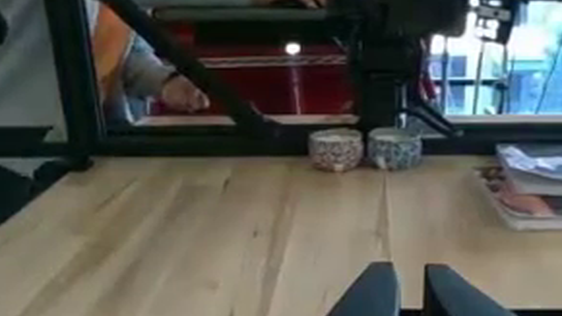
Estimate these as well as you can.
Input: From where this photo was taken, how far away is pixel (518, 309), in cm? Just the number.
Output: 42.0
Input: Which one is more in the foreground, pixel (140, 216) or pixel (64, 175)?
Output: pixel (140, 216)
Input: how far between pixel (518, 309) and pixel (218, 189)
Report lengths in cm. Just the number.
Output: 35.3
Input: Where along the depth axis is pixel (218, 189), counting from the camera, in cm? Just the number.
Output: 67.6
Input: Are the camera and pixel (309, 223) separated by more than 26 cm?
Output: yes
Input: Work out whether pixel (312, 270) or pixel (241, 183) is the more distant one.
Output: pixel (241, 183)
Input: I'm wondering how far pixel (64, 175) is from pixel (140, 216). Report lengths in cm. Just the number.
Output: 17.5
